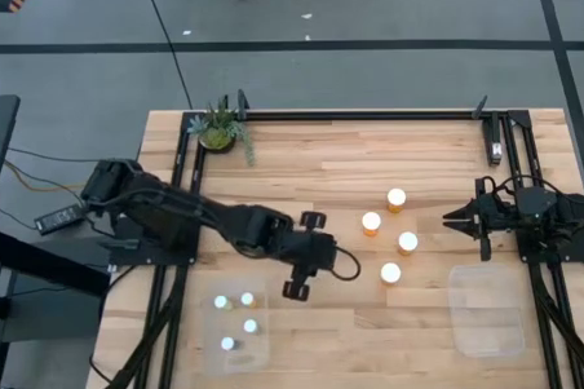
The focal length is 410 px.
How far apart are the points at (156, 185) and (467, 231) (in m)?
0.640
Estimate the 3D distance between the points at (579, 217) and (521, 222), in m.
0.111
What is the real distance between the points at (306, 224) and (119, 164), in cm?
35.9
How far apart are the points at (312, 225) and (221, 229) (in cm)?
21.1
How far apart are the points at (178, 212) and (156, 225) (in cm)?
24.0
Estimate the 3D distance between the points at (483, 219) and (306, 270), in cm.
40.4
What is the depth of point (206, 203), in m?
0.677
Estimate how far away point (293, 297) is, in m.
0.803
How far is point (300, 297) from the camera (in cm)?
79.9
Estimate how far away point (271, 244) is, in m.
0.709
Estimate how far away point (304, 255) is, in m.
0.699
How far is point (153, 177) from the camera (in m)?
0.653
